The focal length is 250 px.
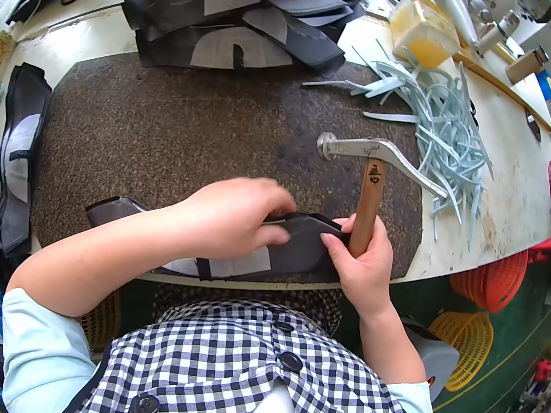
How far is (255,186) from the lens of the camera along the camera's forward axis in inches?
9.11

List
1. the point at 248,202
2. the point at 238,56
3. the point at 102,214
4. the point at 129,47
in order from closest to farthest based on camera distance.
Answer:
the point at 248,202, the point at 102,214, the point at 238,56, the point at 129,47

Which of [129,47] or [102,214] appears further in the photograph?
[129,47]

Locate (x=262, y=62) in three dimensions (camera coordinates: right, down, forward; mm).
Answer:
(-13, -200, 301)

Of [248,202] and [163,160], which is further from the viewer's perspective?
[163,160]

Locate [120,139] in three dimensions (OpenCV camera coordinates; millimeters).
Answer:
(-217, -94, 287)

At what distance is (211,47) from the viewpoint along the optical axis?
277 mm

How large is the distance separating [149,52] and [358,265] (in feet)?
1.366

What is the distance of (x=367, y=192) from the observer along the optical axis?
0.241 metres

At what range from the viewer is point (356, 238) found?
0.880 ft

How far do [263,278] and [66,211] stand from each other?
0.306 m

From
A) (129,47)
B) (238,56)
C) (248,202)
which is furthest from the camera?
(129,47)

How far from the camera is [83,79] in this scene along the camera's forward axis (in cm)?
28.1

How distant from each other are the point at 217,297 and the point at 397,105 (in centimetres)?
41.9

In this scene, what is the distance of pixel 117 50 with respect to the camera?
309 mm

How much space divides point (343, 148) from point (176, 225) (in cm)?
17.8

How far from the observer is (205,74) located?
1.018 feet

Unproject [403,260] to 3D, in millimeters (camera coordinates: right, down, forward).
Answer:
(199, 84, 336)

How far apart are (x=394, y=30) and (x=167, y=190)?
0.532 metres

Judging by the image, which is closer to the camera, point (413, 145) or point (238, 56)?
point (238, 56)

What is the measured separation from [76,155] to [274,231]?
314 millimetres

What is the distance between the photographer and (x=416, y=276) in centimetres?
36.0

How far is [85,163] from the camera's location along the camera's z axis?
10.87 inches
